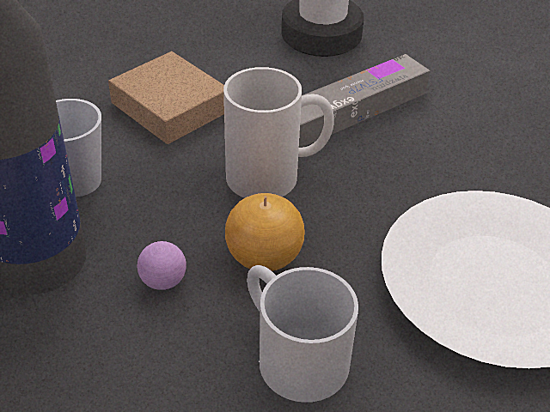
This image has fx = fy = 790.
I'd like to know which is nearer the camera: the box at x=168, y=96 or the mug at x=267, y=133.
the mug
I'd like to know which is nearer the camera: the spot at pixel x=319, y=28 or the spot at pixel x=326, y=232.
the spot at pixel x=326, y=232
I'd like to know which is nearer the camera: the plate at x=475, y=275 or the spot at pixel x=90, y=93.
the plate at x=475, y=275
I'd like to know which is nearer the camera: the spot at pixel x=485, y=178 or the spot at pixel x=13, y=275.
the spot at pixel x=13, y=275
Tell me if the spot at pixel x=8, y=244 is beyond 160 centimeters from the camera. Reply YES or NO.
NO
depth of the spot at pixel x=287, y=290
63.9 centimeters
